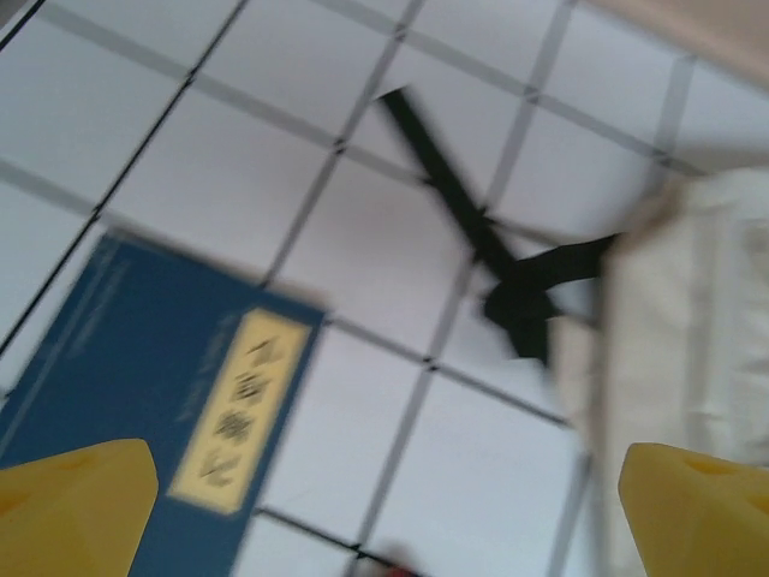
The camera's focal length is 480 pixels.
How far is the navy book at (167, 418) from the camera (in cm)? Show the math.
Actual size ≈ 12.4 cm
Endpoints: (29, 363), (270, 460)
Size in pixels = √((270 − 29)² + (460 − 363)²) = 260 px
Depth = focal length × actual size ÷ size in pixels = 480 × 12.4 ÷ 260 = 22.9 cm
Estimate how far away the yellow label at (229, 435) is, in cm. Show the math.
Actual size ≈ 9.5 cm
Endpoints: (201, 505), (278, 316)
Size in pixels = √((278 − 201)² + (505 − 316)²) = 204 px
Depth = focal length × actual size ÷ size in pixels = 480 × 9.5 ÷ 204 = 22.4 cm
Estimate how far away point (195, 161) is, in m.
0.273
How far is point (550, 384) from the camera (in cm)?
27.0
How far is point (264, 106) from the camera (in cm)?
28.9
